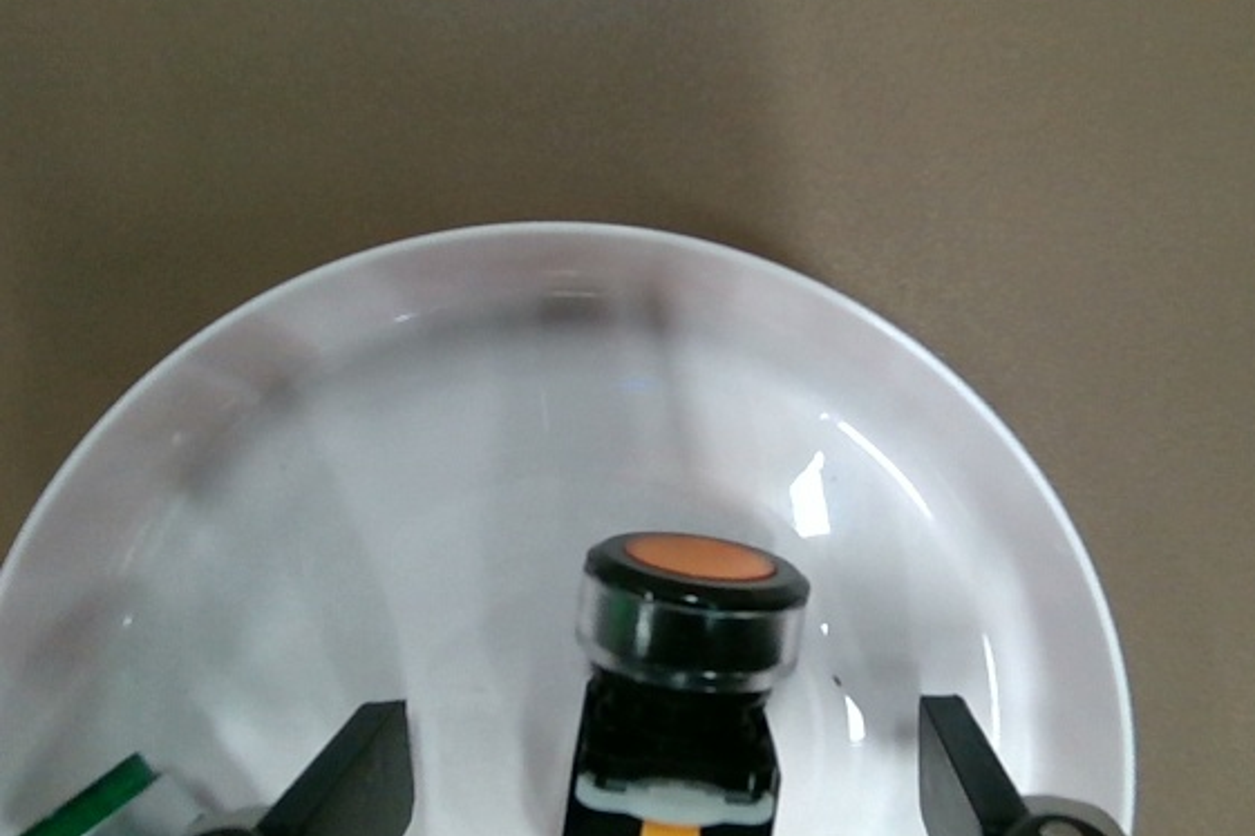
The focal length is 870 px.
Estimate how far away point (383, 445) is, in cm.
14.6
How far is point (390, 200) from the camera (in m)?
0.146
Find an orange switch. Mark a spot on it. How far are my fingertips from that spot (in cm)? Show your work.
Where the fingertips would meet: at (664, 714), depth: about 16.4 cm
Orange switch: at (676, 720), depth: about 12.0 cm
Forward = object depth - fingertip depth = 12.0 - 16.4 = -4.4 cm
Right of the fingertips: about 0.5 cm
Down from the fingertips: about -1.5 cm
Distance = sqrt(forward^2 + right^2 + down^2) = sqrt((-4.4)^2 + 0.5^2 + (-1.5)^2) = 4.7 cm
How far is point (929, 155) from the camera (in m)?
0.151
